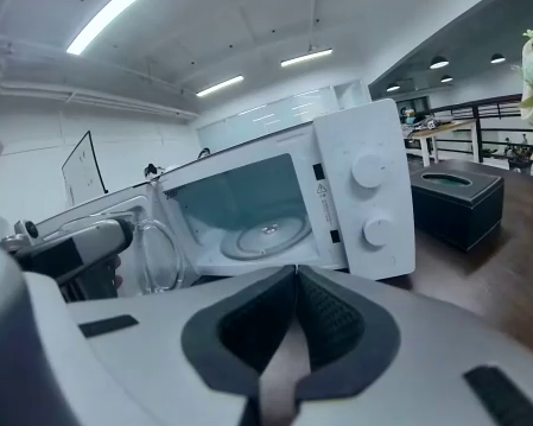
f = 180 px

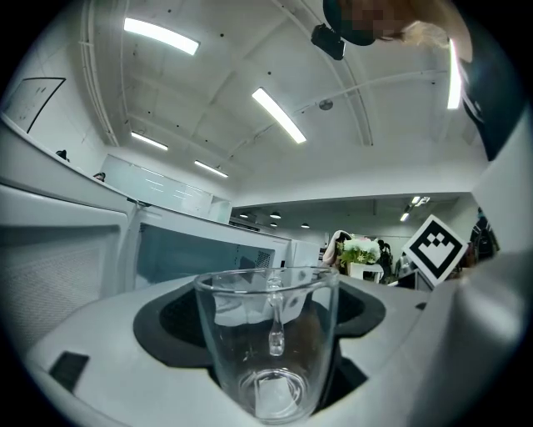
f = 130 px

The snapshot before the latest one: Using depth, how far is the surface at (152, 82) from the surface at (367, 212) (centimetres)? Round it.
505 cm

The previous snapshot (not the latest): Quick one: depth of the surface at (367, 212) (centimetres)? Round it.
19 cm

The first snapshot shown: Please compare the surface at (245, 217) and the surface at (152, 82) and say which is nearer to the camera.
the surface at (245, 217)

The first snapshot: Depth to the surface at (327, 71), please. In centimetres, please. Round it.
393 cm

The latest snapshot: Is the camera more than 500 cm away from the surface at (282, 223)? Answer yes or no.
yes

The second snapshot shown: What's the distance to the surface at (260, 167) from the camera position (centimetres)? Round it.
515 cm

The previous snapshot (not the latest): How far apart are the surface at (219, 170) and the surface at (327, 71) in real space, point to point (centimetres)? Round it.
566 cm

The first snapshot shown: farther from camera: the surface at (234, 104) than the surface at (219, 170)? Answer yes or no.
yes

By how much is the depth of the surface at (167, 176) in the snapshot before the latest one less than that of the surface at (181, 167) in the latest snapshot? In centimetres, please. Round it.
398 cm

